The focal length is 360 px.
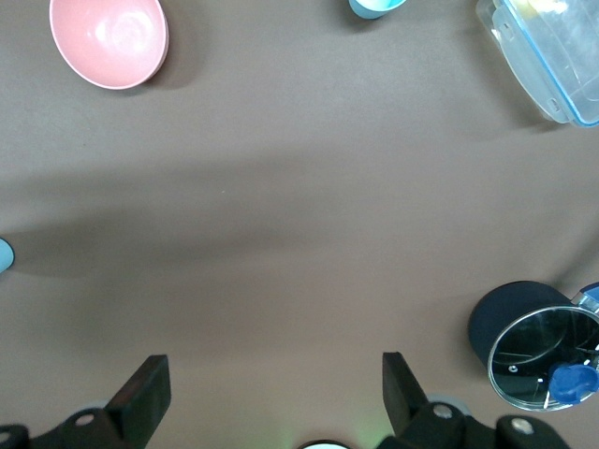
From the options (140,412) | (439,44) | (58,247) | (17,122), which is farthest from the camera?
(58,247)

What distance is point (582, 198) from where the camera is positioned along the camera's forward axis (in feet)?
1.670

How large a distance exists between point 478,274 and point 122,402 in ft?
1.790

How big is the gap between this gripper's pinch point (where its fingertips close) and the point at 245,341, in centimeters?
46.7

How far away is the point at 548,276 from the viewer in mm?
547

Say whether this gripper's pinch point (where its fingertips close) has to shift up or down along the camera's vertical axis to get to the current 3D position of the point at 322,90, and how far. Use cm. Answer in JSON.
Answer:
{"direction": "up", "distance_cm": 23.9}

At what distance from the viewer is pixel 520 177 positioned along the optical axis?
0.503 m

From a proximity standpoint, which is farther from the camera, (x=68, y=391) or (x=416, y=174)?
(x=68, y=391)

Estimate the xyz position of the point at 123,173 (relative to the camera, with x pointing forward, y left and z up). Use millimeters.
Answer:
(523, 260, 76)

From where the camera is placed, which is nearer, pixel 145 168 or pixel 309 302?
pixel 145 168

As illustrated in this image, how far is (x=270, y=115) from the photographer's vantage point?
491 millimetres

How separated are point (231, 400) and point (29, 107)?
56.0cm

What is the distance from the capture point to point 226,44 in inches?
18.34

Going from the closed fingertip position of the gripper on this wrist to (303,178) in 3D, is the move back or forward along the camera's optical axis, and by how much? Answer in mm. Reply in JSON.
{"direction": "forward", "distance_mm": 352}

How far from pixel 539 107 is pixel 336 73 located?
27.4 cm

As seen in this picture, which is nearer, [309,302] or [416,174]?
[416,174]

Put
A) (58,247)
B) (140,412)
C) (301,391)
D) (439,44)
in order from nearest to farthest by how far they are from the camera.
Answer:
(140,412)
(439,44)
(58,247)
(301,391)

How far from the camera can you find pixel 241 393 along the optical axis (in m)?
0.638

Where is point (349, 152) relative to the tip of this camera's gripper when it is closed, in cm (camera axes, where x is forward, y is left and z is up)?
(33.8, -7.7, 16.1)

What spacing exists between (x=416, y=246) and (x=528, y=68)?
263mm

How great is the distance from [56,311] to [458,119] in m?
0.692

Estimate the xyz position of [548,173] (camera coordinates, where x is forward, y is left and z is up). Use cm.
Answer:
(50.0, -34.4, 7.3)

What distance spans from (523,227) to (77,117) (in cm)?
65.7

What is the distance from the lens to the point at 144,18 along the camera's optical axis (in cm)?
45.3

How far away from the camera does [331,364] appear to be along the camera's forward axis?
611 millimetres

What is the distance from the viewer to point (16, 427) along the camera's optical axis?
100 mm

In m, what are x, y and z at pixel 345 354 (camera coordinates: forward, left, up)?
(0.604, -0.073, -0.214)
